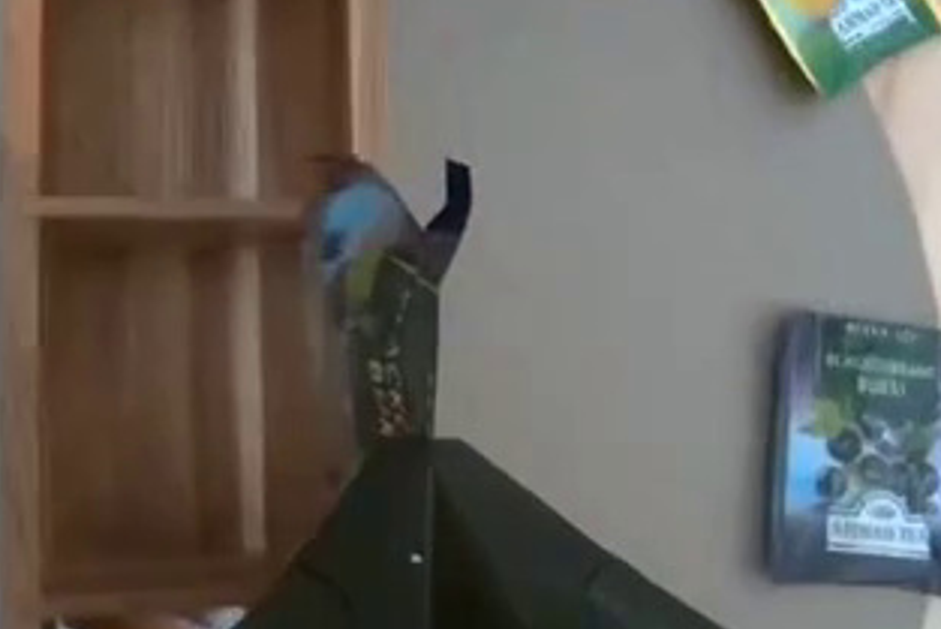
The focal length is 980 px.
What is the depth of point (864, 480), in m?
0.269
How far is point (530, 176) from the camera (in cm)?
26.4
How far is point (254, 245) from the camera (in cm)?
23.4
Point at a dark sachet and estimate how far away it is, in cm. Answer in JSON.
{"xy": [870, 380], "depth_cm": 27.4}
